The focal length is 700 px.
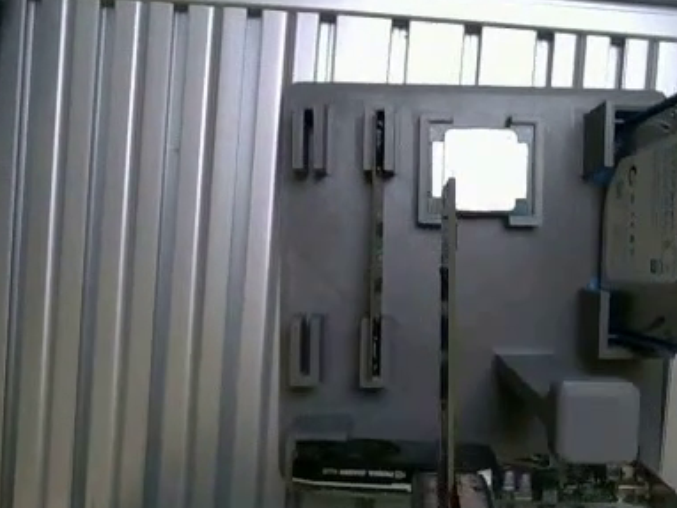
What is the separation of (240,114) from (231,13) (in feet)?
0.18

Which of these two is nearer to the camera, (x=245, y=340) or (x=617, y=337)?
(x=617, y=337)

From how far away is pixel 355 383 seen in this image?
1.227ft

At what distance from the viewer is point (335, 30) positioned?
1.275 ft

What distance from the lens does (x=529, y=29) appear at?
38.3 cm

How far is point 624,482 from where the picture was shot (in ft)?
0.97

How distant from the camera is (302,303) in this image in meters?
0.38

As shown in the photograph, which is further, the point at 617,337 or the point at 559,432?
the point at 617,337

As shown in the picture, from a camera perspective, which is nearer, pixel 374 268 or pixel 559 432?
pixel 559 432

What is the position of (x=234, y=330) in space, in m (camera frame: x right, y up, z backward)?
(-0.056, -0.042, -0.387)

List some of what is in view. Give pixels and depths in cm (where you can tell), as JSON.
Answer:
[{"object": "square chip", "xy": [484, 169], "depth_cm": 36.0}, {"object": "parts holder", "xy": [410, 285], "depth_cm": 37.3}, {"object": "green expansion card", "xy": [534, 482], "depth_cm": 29.9}, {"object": "ram", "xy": [449, 338]}]

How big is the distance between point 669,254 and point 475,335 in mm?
118

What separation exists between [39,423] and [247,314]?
0.13m

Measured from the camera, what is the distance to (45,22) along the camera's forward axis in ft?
1.31

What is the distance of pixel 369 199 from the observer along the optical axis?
37.7 cm

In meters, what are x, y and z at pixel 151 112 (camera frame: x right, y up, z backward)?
(-0.101, 0.077, -0.393)

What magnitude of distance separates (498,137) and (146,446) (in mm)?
254

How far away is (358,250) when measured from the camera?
0.38 metres
